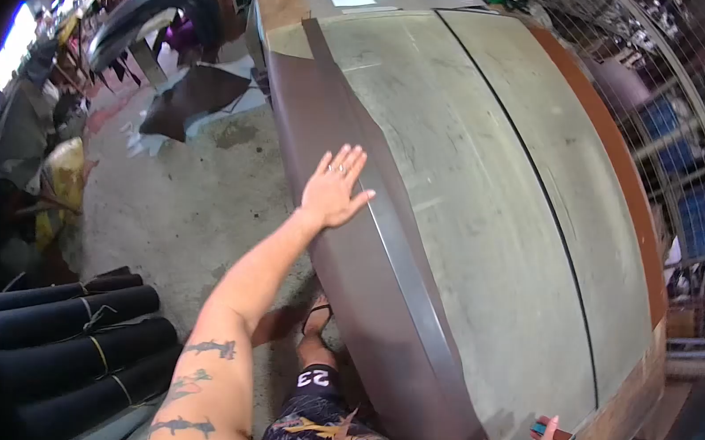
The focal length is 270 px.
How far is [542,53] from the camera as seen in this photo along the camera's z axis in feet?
2.363

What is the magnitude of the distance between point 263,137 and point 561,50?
168.2cm

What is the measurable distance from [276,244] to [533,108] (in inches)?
32.09

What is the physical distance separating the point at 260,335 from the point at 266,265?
3.379 feet

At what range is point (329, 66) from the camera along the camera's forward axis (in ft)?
2.014

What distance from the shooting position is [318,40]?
2.076 feet

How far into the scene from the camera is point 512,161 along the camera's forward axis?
59.9 centimetres

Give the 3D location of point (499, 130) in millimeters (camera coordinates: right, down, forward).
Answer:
(382, -239, 615)

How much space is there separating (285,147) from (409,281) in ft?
1.359

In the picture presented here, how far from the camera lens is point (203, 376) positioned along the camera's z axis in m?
0.209

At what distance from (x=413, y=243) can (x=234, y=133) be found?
137.3cm

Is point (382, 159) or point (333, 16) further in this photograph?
point (333, 16)

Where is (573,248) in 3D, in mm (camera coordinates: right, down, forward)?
(593, 81, 555)

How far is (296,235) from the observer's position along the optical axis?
440 millimetres

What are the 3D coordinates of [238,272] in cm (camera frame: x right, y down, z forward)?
(-15.9, 7.2, 35.0)

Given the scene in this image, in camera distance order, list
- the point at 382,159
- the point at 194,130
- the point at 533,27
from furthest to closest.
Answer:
the point at 194,130, the point at 533,27, the point at 382,159

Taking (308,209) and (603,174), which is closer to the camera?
(308,209)

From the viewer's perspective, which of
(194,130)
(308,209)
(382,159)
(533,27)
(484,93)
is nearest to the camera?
(308,209)

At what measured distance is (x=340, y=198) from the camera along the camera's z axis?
0.506 m

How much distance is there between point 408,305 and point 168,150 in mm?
1749

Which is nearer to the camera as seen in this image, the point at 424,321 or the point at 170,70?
the point at 424,321

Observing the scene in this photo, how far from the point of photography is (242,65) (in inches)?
60.13

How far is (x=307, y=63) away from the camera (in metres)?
0.616
